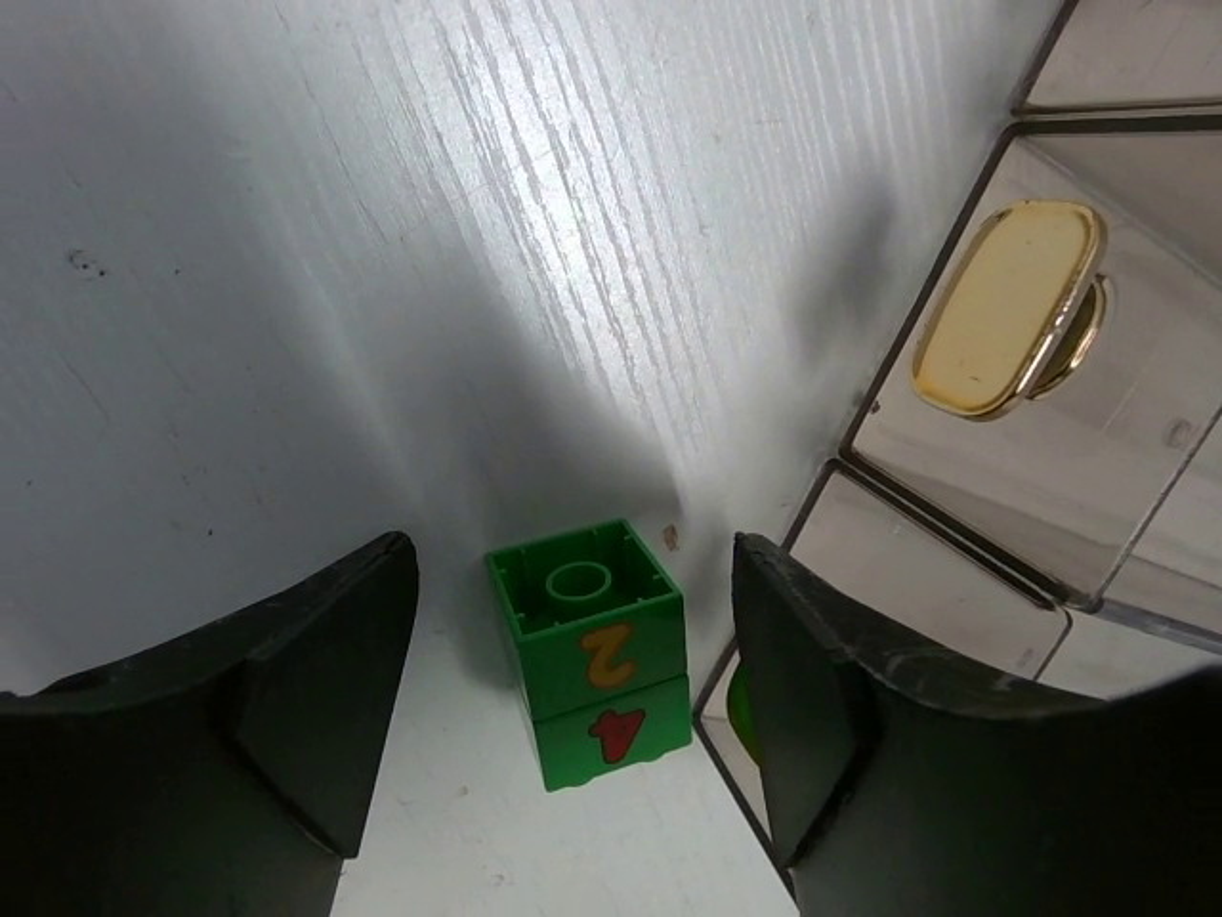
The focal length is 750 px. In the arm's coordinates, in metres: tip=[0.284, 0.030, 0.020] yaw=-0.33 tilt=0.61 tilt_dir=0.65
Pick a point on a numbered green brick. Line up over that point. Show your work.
Numbered green brick: at (592, 606)
Spot straight below the gripper: (569, 549)
Offset right in the image ≈ -0.002 m
Offset up in the image ≈ -0.002 m
Image right, in the arm's axes = (cos(yaw), sin(yaw)) = (cos(-0.33), sin(-0.33)) = (0.946, -0.324)
Image up, in the arm's axes = (-sin(yaw), cos(yaw)) = (0.324, 0.946)
Move = offset right * image right + offset up * image up = -0.002 * (0.946, -0.324) + (-0.002) * (0.324, 0.946) = (-0.003, -0.001) m
New position = tip + move = (0.284, 0.030) + (-0.003, -0.001) = (0.281, 0.029) m
Length of the move = sqrt((-0.003)^2 + (-0.001)^2) = 0.003 m
Already lined up (within 0.02 m)? 0.003 < 0.02, so yes
